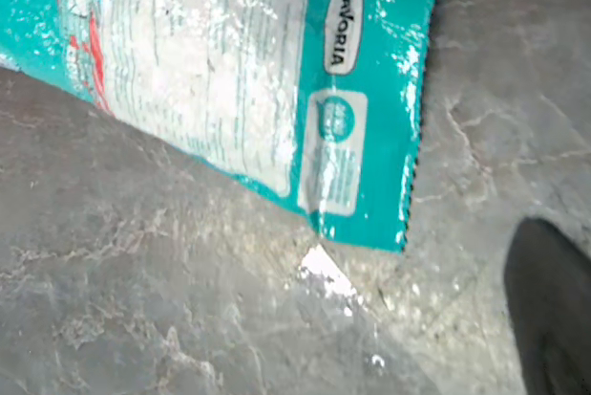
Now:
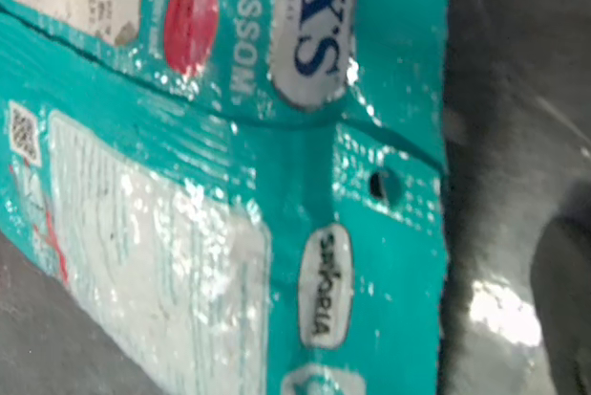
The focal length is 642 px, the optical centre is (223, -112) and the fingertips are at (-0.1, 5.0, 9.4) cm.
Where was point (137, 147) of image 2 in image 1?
out of view
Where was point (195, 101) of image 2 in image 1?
out of view
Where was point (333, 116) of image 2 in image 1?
out of view
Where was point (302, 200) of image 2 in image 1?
out of view
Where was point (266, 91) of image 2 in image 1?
out of view
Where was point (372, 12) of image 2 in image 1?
out of view
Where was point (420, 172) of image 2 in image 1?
out of view
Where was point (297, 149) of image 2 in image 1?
out of view
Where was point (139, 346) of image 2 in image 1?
[176, 114]
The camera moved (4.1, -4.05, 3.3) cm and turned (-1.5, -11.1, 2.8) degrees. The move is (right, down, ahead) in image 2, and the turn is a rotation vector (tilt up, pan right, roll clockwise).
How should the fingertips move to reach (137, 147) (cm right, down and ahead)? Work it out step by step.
Match in image 1: out of view, so can't triangulate
Estimated depth ≈ 12.2 cm
Right of the camera ≈ -1.7 cm
Down from the camera ≈ 4.6 cm
From the fingertips = (right, down, depth) − fingertips = (-1.7, 4.6, 12.2) − (-0.1, 5.0, 9.4) = (-1.6, -0.4, 2.8) cm
Between the fingers? no
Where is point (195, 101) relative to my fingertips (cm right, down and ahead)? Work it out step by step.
Match in image 1: out of view, so can't triangulate
Estimated depth ≈ 11.2 cm
Right of the camera ≈ -0.5 cm
Down from the camera ≈ 3.5 cm
From the fingertips = (right, down, depth) − fingertips = (-0.5, 3.5, 11.2) − (-0.1, 5.0, 9.4) = (-0.4, -1.5, 1.8) cm
Between the fingers? no
